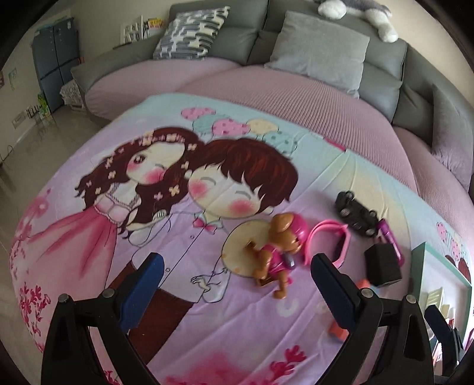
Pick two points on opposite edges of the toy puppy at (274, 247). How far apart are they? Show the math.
True size ≈ 6.4 cm
Edges: (262, 280), (287, 212)
Size in pixels = √((287 - 262)² + (280 - 212)²) = 72 px
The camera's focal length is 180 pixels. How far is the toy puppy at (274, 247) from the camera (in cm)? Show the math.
Distance from the camera = focal length × true size / size in pixels = 180 × 6.4 / 72 = 16.0 cm
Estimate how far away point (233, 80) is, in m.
0.469
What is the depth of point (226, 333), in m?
0.132
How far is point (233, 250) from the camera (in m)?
0.179
